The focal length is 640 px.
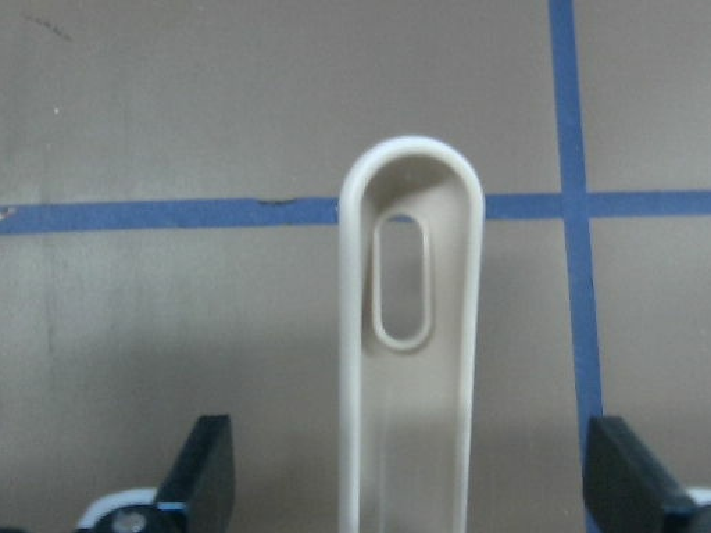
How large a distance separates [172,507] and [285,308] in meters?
0.120

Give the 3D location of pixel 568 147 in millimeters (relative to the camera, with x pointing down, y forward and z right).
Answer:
(-44, 241, 79)

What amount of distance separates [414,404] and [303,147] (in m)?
0.107

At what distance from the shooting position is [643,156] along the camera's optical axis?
0.243 meters

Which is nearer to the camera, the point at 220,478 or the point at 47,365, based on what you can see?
the point at 220,478

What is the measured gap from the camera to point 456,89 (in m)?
0.240

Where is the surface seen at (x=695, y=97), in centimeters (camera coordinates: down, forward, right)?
(-6.5, 24.8, 13.1)

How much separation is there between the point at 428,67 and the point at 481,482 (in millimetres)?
151

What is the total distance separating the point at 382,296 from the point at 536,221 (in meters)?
0.064

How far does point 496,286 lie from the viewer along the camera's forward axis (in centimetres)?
23.1

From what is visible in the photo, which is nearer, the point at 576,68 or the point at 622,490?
the point at 622,490

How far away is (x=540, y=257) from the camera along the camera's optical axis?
23.4 cm

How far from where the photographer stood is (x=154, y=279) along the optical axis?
221 mm

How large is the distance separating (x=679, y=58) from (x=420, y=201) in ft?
0.467

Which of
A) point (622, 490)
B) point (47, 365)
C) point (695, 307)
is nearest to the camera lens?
point (622, 490)

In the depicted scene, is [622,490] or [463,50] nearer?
[622,490]

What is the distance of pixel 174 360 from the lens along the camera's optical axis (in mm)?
218

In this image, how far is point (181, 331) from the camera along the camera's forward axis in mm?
219

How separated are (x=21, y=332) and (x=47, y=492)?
5.3cm

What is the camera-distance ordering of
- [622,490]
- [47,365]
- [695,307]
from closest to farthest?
[622,490] < [47,365] < [695,307]

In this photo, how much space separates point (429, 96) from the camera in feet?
0.782

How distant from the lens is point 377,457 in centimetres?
16.7

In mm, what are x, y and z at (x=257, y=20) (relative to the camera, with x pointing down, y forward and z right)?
(-90, 236, -36)
